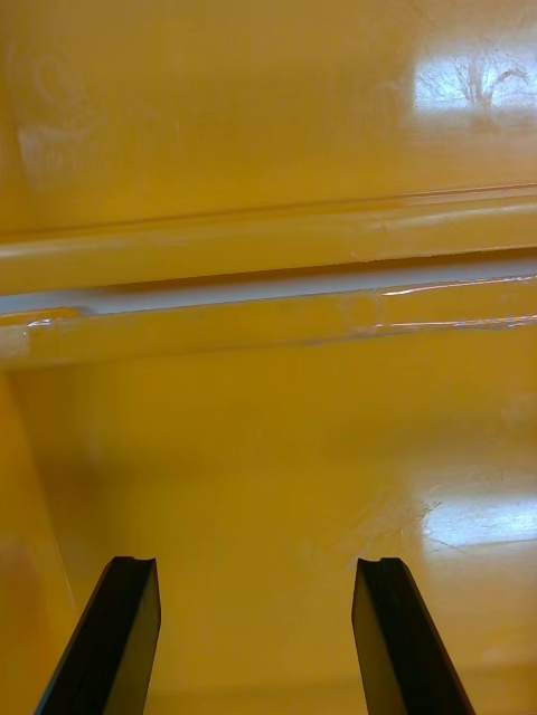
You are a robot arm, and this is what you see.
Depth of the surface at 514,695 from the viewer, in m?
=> 0.272 metres from the camera.
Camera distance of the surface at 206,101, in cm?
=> The camera is 17.5 centimetres from the surface at 206,101.
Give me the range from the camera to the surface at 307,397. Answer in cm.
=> I'd estimate 21.2 centimetres.
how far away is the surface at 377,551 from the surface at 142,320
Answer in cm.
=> ~18.6 centimetres
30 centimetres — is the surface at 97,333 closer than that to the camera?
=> Yes.
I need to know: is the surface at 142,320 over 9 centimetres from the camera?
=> Yes.
